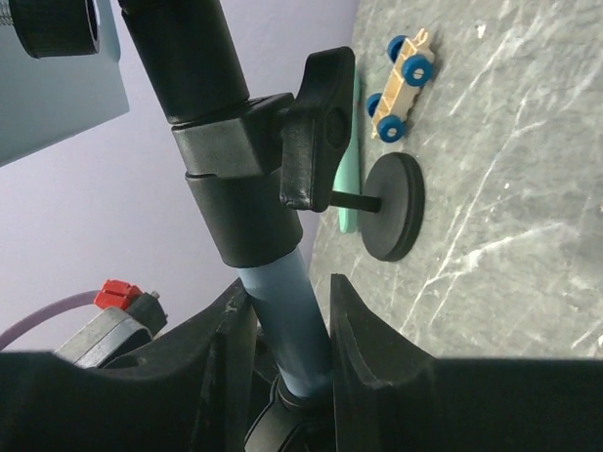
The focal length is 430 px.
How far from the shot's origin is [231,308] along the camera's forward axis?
0.336ft

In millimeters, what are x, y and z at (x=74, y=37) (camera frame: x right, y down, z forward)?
(-55, -45, 102)

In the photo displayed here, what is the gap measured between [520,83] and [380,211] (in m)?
0.18

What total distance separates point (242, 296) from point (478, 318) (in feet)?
0.81

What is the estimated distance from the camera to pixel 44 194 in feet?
2.09

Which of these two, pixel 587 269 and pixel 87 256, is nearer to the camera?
pixel 587 269

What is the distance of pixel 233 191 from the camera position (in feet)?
0.35

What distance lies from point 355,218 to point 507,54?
267 millimetres

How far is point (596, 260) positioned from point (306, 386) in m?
0.18

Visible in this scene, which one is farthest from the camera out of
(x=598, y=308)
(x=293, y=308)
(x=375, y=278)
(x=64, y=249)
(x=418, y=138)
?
(x=64, y=249)

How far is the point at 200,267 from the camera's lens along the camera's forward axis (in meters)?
0.73

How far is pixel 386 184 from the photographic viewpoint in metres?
0.43

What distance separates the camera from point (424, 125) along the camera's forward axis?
0.41 meters

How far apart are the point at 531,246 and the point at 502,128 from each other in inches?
3.58

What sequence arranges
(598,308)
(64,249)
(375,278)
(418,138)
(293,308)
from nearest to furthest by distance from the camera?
(293,308)
(598,308)
(418,138)
(375,278)
(64,249)

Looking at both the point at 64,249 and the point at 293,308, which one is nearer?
the point at 293,308

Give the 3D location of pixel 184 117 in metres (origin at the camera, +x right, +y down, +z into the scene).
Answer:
(-0.029, -0.027, 0.105)

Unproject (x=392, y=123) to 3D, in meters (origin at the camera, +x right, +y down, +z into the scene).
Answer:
(0.092, -0.104, 0.427)

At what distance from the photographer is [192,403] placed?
0.205 ft

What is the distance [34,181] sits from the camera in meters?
0.63

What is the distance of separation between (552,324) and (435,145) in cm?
19.4

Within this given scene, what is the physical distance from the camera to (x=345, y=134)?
0.10 m

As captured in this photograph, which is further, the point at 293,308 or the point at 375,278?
the point at 375,278
